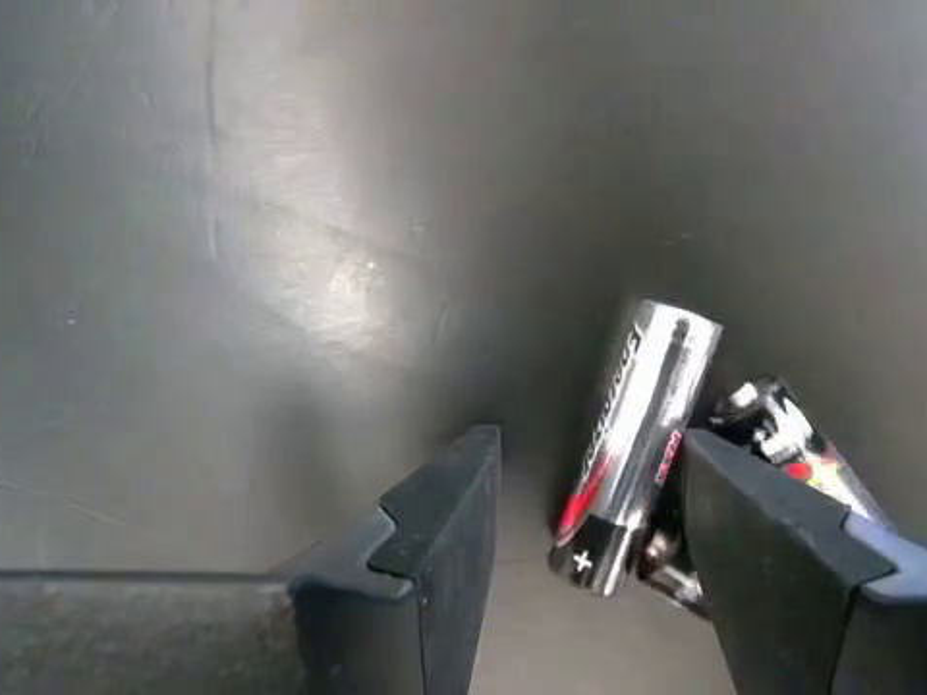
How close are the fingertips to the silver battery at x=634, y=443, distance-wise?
9 mm
